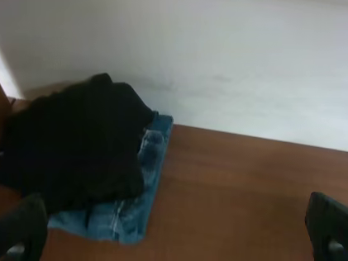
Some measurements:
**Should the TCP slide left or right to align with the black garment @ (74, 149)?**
Left, judging by the image.

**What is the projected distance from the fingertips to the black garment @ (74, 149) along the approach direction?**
Around 312 mm to go.

